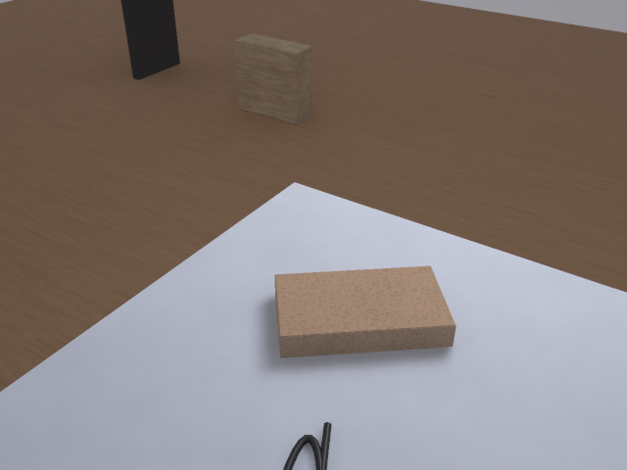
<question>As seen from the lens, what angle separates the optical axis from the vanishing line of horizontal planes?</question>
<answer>34 degrees.</answer>
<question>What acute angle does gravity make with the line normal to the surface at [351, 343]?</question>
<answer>90 degrees.</answer>
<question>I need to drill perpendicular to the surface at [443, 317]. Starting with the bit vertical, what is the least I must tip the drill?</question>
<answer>0 degrees.</answer>
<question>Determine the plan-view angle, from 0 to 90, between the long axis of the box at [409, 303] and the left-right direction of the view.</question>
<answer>6 degrees.</answer>
